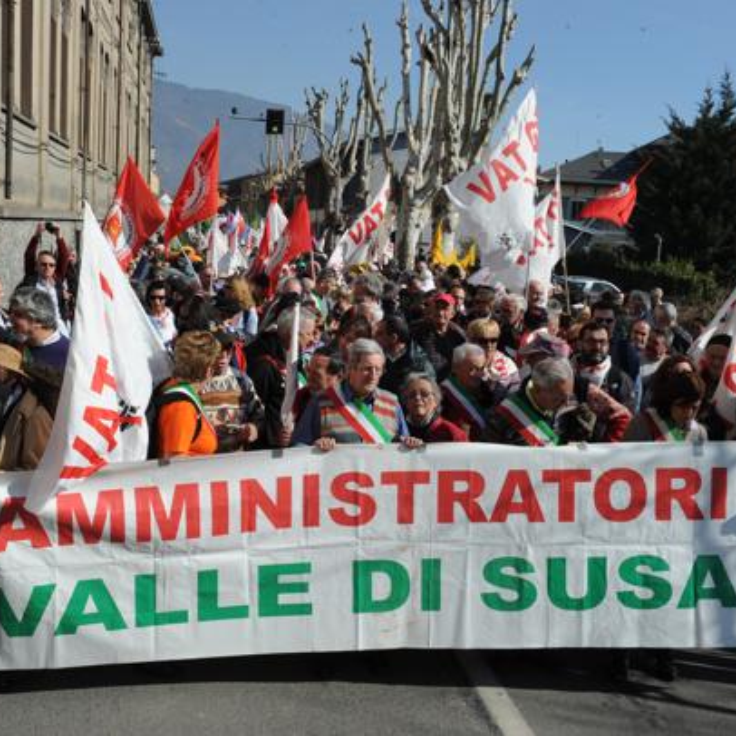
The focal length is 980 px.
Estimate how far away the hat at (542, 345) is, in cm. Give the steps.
Edges: (521, 345), (570, 352)
Physical size ~ 26.1 cm
Apparent size = sqrt((570 - 521)**2 + (352 - 345)**2) = 49 px
Depth = focal length * physical size / apparent size = 980 * 26.1 / 49 = 522.0 cm
